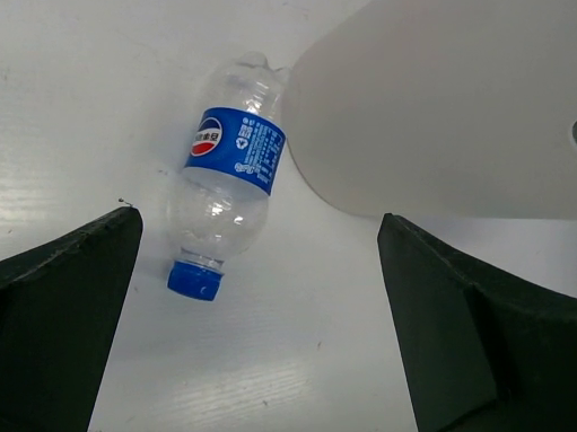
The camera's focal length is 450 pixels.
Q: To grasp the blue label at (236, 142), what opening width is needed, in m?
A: 0.054 metres
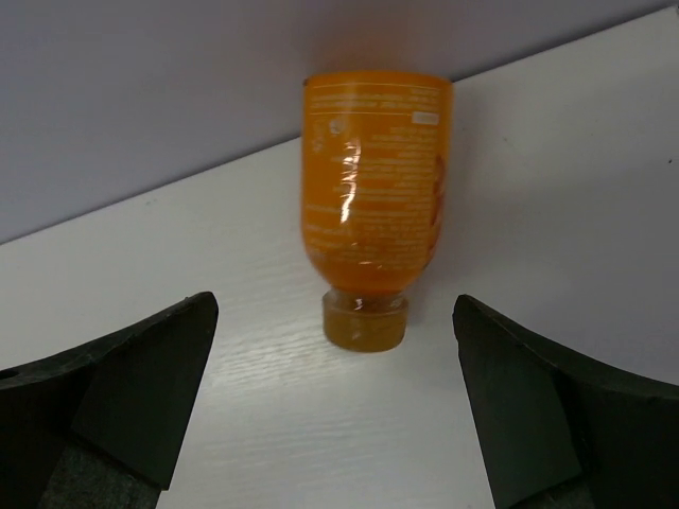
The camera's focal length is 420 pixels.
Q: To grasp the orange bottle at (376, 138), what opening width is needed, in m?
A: 0.057 metres
